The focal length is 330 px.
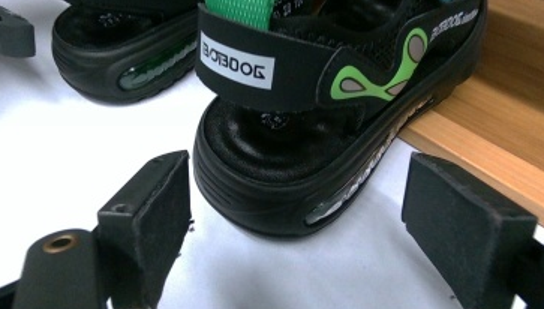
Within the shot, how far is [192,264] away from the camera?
125mm

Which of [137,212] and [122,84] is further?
[122,84]

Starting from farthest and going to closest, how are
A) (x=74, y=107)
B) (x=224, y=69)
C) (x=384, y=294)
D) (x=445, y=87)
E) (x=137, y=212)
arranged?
(x=74, y=107) → (x=445, y=87) → (x=384, y=294) → (x=224, y=69) → (x=137, y=212)

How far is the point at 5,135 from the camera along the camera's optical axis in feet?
0.53

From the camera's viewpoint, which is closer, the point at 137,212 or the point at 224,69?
the point at 137,212

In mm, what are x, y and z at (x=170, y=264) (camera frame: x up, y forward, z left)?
(-27, 80, 25)

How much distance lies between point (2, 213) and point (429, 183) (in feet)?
0.54

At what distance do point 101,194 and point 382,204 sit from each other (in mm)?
124

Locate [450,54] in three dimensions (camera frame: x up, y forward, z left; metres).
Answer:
(0.045, 0.147, -0.081)

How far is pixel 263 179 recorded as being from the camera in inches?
4.57

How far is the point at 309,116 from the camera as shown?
125 millimetres

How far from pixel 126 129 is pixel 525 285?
6.55 inches

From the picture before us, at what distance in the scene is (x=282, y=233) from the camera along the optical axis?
0.411 ft

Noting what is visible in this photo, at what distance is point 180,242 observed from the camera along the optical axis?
0.09 meters

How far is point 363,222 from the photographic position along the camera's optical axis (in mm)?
138

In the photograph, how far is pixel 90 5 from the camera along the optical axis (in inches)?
5.87

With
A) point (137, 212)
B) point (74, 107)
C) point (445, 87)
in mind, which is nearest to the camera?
point (137, 212)

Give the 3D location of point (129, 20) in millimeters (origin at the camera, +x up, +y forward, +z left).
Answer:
(72, 171, 76)

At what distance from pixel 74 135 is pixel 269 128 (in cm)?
10.8

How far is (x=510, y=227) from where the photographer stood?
0.06 m

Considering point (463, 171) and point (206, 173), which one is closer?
point (463, 171)

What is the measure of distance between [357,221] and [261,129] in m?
0.06

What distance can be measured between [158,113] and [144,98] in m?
0.02
